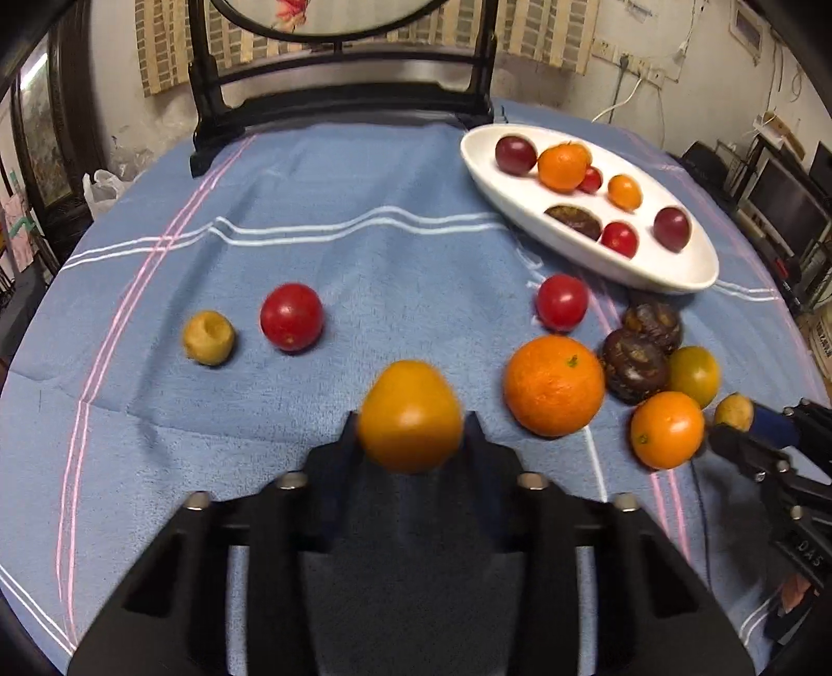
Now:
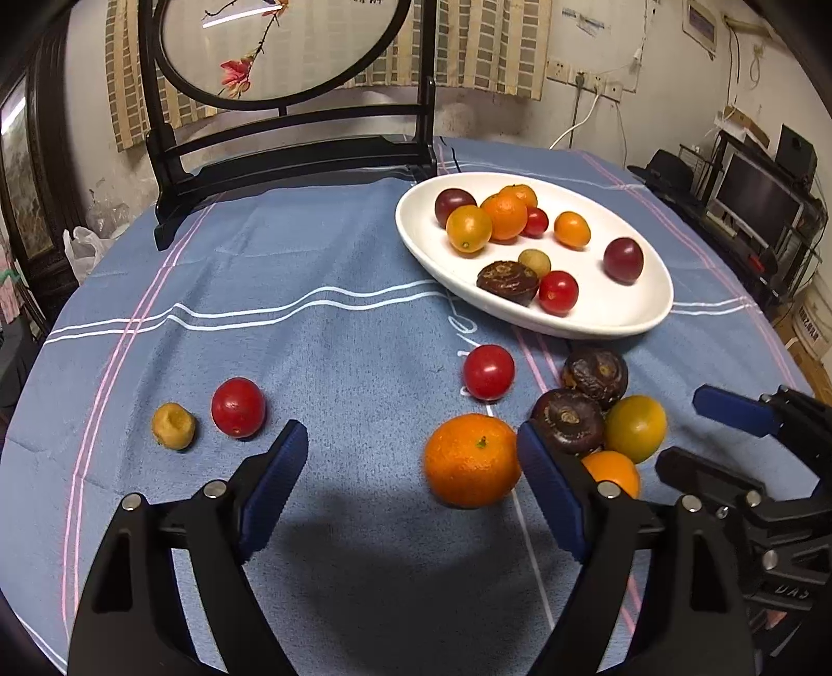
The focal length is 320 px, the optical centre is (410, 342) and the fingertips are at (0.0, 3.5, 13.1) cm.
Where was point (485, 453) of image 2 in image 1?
[576, 373]
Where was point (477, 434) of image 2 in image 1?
[566, 353]
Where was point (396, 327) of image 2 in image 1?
[464, 252]
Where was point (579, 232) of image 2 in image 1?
[632, 195]
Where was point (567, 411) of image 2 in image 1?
[636, 349]
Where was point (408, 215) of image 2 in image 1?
[473, 150]
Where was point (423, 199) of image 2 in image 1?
[484, 141]
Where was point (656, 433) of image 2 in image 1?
[713, 382]
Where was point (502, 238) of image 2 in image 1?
[560, 188]
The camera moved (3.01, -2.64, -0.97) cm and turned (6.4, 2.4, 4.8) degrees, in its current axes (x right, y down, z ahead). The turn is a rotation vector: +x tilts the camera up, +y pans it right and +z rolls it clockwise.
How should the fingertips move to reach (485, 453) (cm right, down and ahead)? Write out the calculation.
Same point in image 1: (576, 373)
Lens distortion: too large to triangulate
Depth: about 12.1 cm
Right of the camera: about 3.0 cm
Down from the camera: about 4.5 cm
Offset = (right, down, depth) - fingertips = (3.0, 4.5, 12.1) - (0.0, 3.5, 13.1) = (3.0, 1.0, -1.0) cm
Is that point where the fingertips would close? maybe
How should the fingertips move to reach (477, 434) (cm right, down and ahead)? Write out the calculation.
Same point in image 1: (566, 353)
Lens distortion: too large to triangulate
Depth: about 12.7 cm
Right of the camera: about 2.8 cm
Down from the camera: about 3.8 cm
Offset = (right, down, depth) - fingertips = (2.8, 3.8, 12.7) - (0.0, 3.5, 13.1) = (2.8, 0.3, -0.4) cm
Is that point where the fingertips would close? maybe
